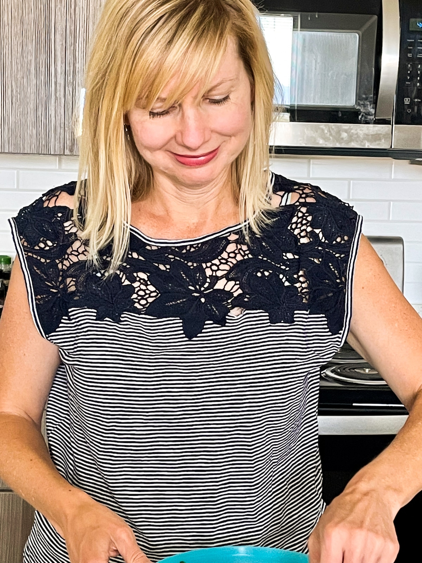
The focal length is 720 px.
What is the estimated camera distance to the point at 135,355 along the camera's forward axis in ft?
3.64

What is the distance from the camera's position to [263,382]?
1120mm

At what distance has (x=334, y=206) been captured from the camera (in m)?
1.21

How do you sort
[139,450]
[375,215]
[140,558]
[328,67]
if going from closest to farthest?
1. [140,558]
2. [139,450]
3. [328,67]
4. [375,215]

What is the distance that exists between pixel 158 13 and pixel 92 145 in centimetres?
25

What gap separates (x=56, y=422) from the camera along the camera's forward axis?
1183 mm

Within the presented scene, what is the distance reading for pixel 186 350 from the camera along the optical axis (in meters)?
1.11

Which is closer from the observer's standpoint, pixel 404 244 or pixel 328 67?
pixel 328 67

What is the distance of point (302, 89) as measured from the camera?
1905 millimetres

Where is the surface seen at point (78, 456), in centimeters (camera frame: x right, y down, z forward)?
(-21, 28, 115)

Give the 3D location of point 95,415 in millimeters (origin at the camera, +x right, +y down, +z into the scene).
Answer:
(-178, 207, 1116)

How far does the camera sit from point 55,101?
200 cm

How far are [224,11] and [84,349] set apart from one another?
0.56m

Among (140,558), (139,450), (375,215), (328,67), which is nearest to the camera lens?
(140,558)

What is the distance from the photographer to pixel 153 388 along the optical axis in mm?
1105

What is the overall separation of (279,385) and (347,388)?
2.27 feet

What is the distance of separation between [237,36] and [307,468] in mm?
689

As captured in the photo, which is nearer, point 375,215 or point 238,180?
point 238,180

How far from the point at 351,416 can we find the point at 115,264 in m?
0.84

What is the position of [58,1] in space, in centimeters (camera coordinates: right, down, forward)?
(-41, -76, 196)

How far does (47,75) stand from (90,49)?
2.55ft

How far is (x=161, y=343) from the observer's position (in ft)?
3.66

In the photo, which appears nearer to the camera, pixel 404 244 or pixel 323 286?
pixel 323 286
